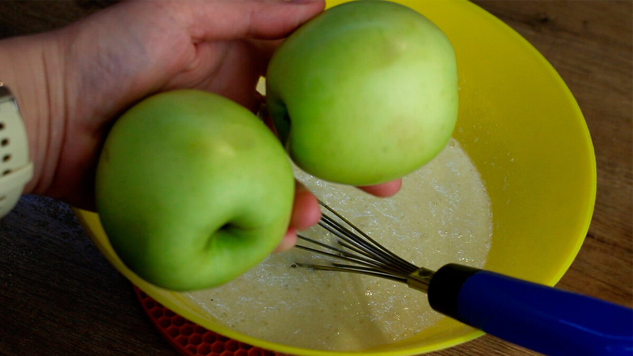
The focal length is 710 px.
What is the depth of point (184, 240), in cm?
25.3
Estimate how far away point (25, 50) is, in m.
0.318
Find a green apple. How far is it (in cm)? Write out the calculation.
Location: (192, 189)
Endpoints: (135, 105), (247, 268)
Size in the image = √((247 − 135)² + (268 − 105)²) = 198 px
Real size ≈ 7.3 cm
Depth = focal length × real size / size in the image = 710 × 7.3 / 198 = 26.2 cm
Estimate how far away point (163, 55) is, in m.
0.328
